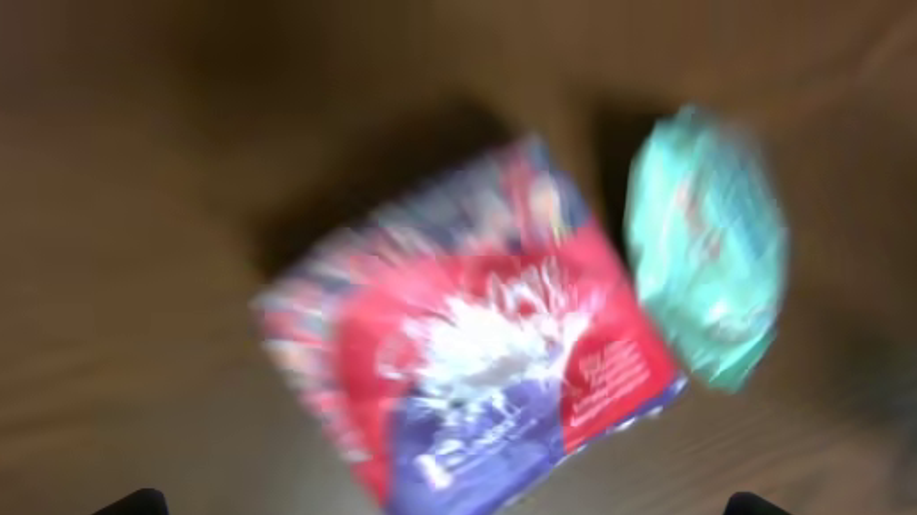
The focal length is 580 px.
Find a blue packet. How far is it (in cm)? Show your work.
Position in the image: (706, 231)
Endpoints: (679, 114), (739, 386)
Size in the image = sqrt((739 - 679)^2 + (386 - 114)^2) = 279 px
Real size ≈ 13.0 cm
Distance = focal length * real size / size in the image = 580 * 13.0 / 279 = 27.0 cm
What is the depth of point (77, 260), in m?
0.26
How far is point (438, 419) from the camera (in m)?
0.23
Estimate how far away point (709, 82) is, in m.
0.31
